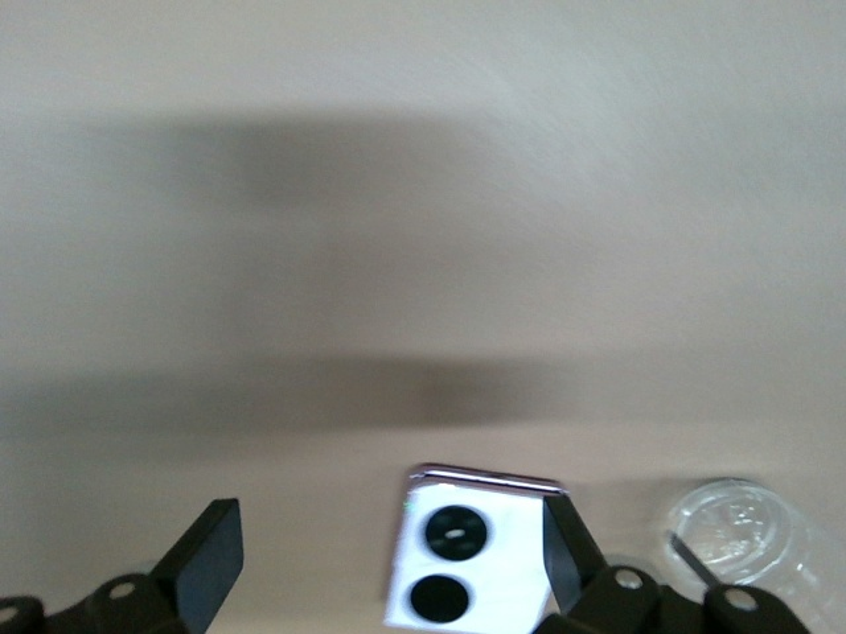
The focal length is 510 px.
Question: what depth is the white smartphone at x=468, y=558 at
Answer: 23.7 cm

